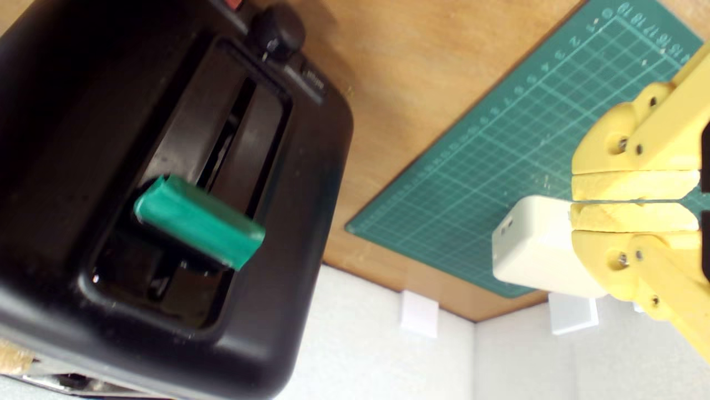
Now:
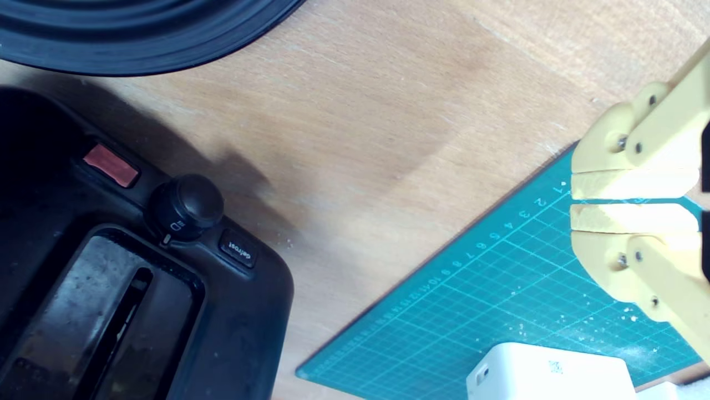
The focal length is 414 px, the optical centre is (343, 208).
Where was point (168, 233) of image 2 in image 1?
[266, 52]
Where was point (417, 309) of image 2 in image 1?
[456, 160]
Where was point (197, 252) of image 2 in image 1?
[285, 74]
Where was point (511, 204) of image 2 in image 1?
[549, 45]
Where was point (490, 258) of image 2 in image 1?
[525, 104]
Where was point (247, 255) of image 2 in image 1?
[321, 85]
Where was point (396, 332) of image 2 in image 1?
[435, 185]
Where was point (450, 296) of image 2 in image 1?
[486, 146]
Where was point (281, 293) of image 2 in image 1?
[344, 127]
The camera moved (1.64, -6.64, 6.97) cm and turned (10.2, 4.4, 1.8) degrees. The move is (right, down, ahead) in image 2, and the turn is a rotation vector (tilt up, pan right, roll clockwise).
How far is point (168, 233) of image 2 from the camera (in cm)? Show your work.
In image 1: (266, 52)
Lens distortion: small
Corrected for the turn = (266, 52) rotated by (-10.2, -4.4, -1.8) degrees = (233, 133)
Shift in y = 133 − 233 = -100 px
Pixels from centre = 133 − 208 = -75 px
Depth = (focal length × move down − pixels from centre × move ahead) ÷ shift = (414 × (-6.64) − (-75) × 6.97) ÷ (-100) = (-2748.96 − (-522.75)) ÷ (-100) = -2226.21 ÷ (-100) = 22.3 cm
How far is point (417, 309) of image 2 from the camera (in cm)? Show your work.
In image 1: (456, 160)
Lens distortion: small
Corrected for the turn = (456, 160) rotated by (-10.2, -4.4, -1.8) degrees = (422, 231)
Shift in y = 231 − 309 = -78 px
Pixels from centre = 231 − 208 = 23 px
Depth = (focal length × move down − pixels from centre × move ahead) ÷ shift = (414 × (-6.64) − 23 × 6.97) ÷ (-78) = (-2748.96 − 160.31) ÷ (-78) = -2909.27 ÷ (-78) = 37.3 cm
